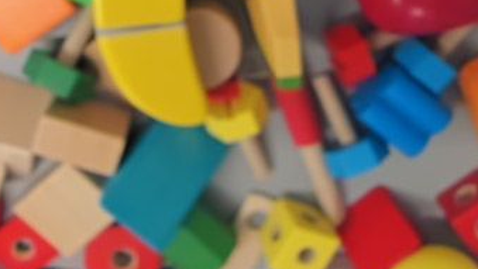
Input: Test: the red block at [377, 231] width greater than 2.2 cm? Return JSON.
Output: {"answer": true}
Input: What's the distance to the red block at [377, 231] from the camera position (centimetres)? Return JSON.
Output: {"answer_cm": 41.9}
